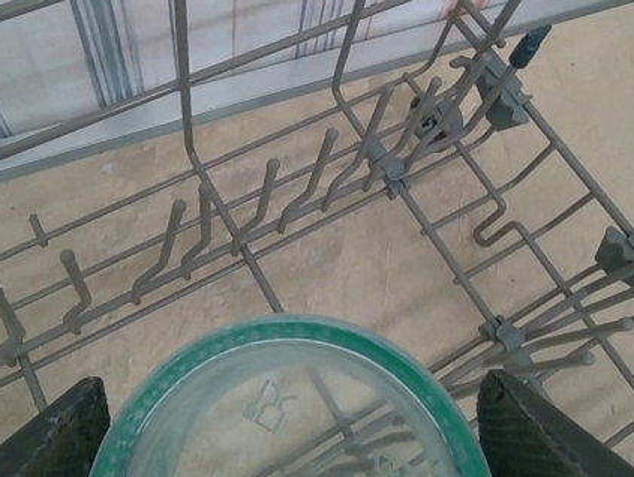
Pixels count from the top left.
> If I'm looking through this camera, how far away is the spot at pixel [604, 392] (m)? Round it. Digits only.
0.33
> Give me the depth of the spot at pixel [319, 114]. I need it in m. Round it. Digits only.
0.36
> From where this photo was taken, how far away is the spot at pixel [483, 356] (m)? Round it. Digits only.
0.28
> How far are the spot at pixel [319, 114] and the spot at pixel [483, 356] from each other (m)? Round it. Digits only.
0.17
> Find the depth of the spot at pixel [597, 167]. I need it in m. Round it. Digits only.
0.38
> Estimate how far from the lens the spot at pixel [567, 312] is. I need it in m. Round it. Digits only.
0.34
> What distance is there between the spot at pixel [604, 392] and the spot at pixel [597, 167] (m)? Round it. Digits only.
0.14
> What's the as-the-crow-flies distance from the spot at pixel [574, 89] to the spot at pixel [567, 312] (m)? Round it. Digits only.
0.17
